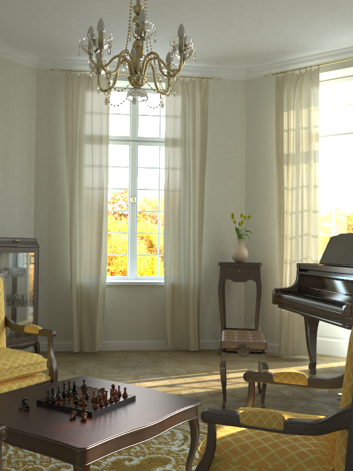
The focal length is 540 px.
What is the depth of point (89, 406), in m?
2.79
